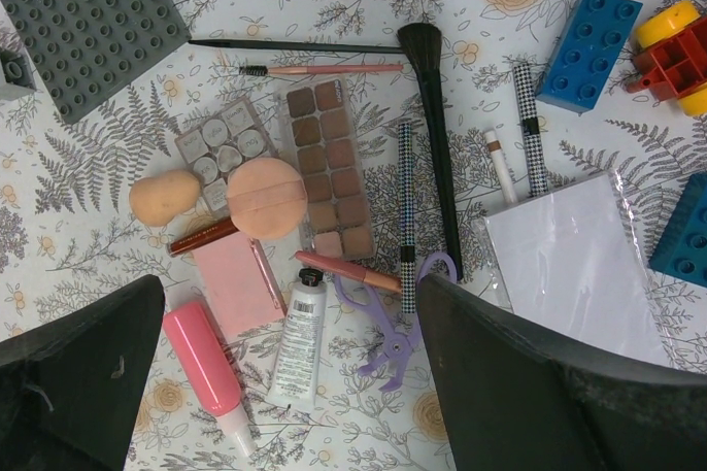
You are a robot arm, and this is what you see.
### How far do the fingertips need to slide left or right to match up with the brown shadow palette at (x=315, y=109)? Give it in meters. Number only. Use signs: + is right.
0.018

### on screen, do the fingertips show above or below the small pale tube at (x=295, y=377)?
above

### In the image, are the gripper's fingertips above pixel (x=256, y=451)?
yes

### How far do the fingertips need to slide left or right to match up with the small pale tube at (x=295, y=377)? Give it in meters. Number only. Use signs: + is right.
0.003

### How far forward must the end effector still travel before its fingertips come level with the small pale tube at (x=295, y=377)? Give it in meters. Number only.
0.049

